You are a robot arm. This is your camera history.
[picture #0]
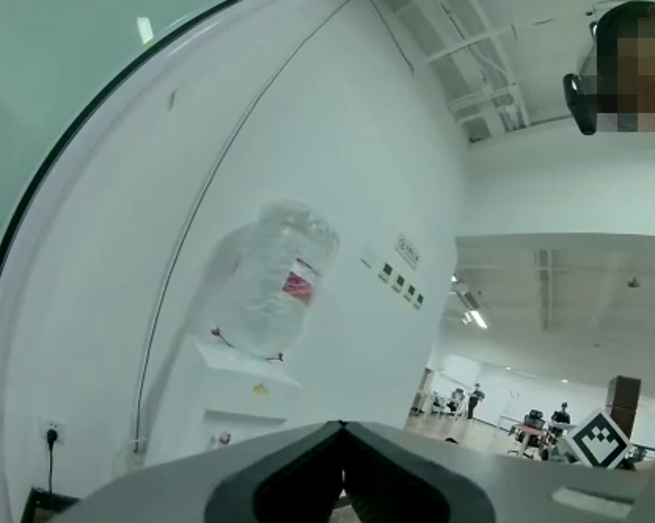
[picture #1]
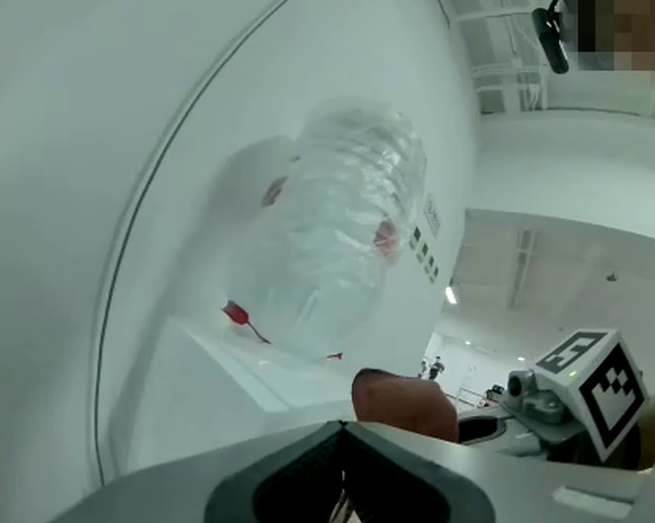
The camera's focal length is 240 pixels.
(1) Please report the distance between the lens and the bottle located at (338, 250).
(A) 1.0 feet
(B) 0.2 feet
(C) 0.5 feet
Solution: A
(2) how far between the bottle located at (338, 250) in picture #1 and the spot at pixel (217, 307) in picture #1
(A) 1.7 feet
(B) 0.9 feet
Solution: B
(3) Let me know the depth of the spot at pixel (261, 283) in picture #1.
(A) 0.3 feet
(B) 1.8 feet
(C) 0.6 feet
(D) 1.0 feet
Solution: D
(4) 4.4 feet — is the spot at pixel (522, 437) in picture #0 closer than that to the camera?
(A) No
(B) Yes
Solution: A
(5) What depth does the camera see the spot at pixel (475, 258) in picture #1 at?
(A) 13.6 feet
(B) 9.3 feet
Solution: A
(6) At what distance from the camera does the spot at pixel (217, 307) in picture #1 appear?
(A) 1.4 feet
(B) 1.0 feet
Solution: A
